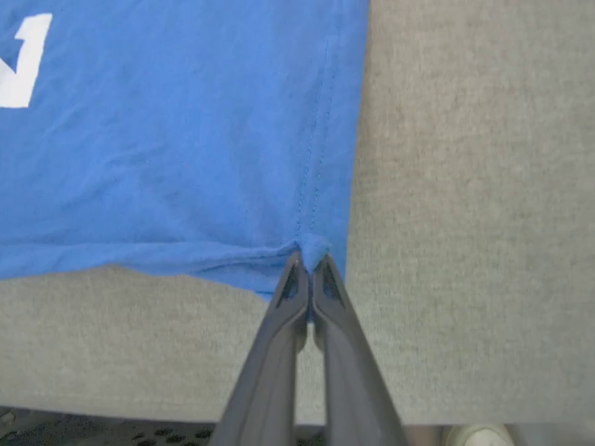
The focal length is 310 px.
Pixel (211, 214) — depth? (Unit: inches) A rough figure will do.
6
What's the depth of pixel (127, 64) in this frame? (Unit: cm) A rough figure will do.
15
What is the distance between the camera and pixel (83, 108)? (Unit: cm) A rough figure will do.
16
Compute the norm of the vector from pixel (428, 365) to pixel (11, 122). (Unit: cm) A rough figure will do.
25
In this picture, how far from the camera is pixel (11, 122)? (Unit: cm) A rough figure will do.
17
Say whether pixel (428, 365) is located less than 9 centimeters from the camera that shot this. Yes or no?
No
